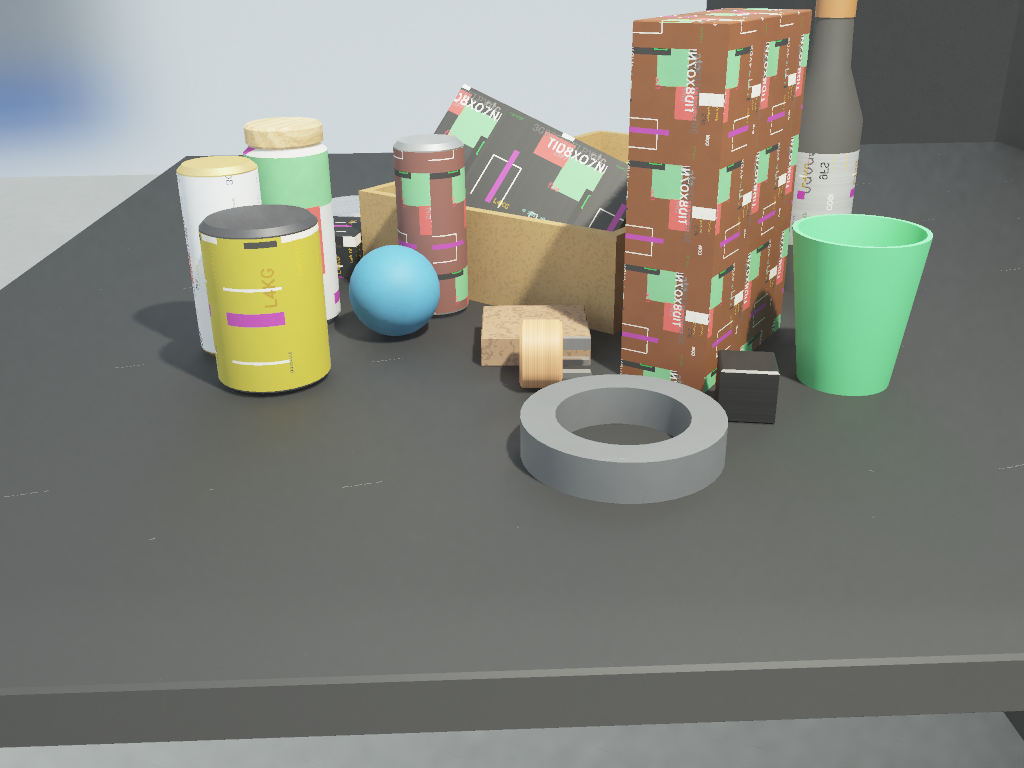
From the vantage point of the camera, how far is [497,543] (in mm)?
482

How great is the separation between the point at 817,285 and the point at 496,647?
12.93 inches

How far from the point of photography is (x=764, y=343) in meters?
0.72

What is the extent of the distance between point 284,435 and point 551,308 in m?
0.23

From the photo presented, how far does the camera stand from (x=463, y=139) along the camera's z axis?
32.20 inches

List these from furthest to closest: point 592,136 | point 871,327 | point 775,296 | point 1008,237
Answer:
point 592,136
point 1008,237
point 775,296
point 871,327

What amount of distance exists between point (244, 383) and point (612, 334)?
270mm

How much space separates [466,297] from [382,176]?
21.35 inches

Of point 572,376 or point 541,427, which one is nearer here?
point 541,427

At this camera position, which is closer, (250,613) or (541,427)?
(250,613)

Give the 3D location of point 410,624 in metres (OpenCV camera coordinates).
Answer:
(-0.043, 0.102, 0.425)

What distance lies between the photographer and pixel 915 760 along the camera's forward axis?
139.9 cm

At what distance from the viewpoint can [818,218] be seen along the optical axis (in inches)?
25.81

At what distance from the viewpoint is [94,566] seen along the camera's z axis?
468 mm

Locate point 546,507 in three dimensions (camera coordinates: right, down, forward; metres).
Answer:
(0.018, 0.063, 0.513)

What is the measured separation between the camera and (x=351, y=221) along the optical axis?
0.91 m

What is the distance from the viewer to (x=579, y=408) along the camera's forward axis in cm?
59.1
